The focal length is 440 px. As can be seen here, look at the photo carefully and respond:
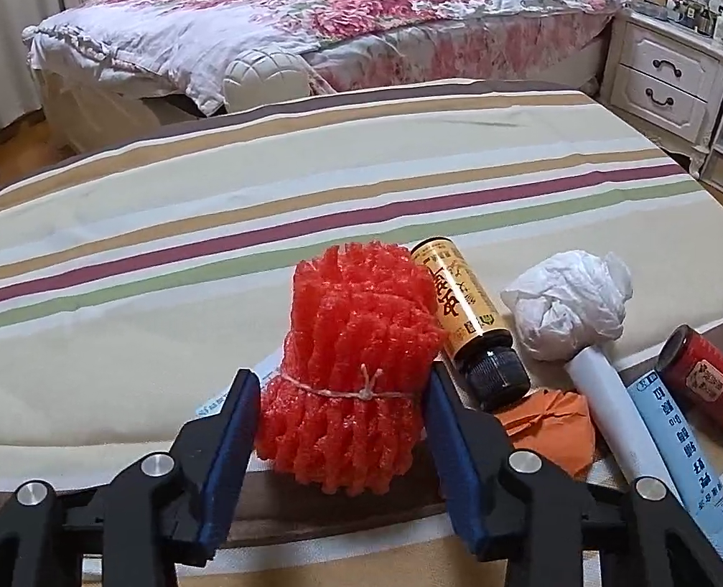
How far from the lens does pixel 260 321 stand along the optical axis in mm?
177

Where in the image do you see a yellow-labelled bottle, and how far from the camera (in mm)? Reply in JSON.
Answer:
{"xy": [466, 322], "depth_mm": 150}

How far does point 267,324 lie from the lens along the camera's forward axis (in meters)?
0.175

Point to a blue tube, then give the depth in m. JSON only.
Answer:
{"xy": [686, 448], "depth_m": 0.119}

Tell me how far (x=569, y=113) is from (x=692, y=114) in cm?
155.8

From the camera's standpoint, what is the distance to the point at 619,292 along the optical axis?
137mm

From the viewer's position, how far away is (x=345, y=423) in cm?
10.9

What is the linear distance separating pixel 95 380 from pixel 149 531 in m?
0.122

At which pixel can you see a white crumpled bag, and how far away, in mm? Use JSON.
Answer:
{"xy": [570, 303], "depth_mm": 143}

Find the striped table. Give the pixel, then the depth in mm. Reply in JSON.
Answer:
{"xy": [117, 290], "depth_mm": 189}

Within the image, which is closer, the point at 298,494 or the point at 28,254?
the point at 298,494

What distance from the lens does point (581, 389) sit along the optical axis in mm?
139

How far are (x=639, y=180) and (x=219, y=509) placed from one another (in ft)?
0.951

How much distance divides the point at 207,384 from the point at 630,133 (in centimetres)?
34.0

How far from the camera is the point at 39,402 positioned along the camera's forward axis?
0.479ft

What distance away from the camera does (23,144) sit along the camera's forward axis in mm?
1774

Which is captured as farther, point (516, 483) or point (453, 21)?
point (453, 21)

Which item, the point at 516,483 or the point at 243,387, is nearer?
the point at 516,483

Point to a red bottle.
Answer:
(712, 384)

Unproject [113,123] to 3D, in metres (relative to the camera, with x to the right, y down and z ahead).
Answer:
(-0.584, -0.399, 0.866)

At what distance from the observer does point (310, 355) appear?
0.374 feet

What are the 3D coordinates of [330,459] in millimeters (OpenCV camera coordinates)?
(-8, 43, 108)

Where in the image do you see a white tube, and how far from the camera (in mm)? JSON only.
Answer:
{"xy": [613, 413], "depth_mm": 127}
